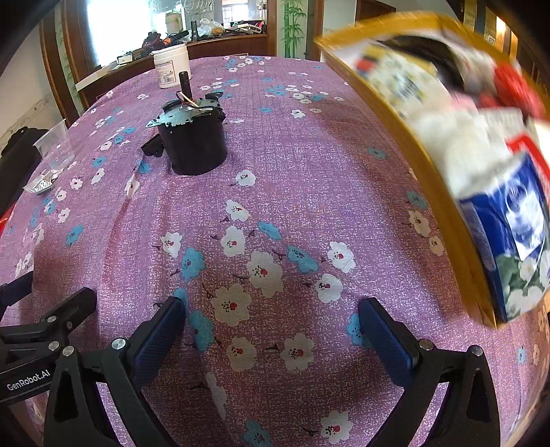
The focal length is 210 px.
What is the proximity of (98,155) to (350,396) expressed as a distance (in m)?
0.379

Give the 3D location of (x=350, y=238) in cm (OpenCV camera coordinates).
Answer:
(5.4, 0.0, 13.7)

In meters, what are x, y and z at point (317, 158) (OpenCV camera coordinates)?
(0.043, -0.075, 0.186)

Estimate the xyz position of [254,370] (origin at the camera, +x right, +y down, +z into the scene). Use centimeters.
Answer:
(-0.8, 6.8, 9.3)

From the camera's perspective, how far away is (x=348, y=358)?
0.311 feet

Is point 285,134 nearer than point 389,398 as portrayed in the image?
No

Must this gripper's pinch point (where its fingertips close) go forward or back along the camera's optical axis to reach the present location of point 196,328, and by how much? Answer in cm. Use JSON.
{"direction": "back", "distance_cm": 2.5}

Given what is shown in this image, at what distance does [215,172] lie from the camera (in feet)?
0.573

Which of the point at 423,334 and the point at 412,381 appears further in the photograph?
the point at 423,334

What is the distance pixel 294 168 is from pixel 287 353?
0.144 meters

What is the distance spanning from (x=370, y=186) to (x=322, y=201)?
0.051 meters

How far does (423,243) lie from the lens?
13.4 cm

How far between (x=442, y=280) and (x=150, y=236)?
219 mm

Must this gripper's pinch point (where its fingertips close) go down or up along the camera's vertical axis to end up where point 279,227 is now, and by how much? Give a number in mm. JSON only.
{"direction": "up", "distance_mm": 43}

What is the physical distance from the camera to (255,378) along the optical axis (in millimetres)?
91

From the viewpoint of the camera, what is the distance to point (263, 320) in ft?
0.356

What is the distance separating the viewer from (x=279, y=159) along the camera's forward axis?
183 millimetres

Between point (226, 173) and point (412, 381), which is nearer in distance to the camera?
point (412, 381)

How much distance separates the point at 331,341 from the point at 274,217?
89 mm

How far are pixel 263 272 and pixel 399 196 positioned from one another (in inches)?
5.40

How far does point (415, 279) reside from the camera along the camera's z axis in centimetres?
11.8

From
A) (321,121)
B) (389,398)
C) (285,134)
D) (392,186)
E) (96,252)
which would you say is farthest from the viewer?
(321,121)

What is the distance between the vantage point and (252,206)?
15.2 centimetres

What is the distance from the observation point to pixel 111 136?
246mm

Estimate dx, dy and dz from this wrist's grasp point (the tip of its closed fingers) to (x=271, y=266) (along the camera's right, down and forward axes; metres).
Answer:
(-0.001, -0.019, -0.003)

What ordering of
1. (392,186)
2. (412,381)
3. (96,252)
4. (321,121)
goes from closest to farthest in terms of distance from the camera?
(412,381) < (96,252) < (392,186) < (321,121)

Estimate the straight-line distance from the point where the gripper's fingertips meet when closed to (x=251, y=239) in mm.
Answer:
39
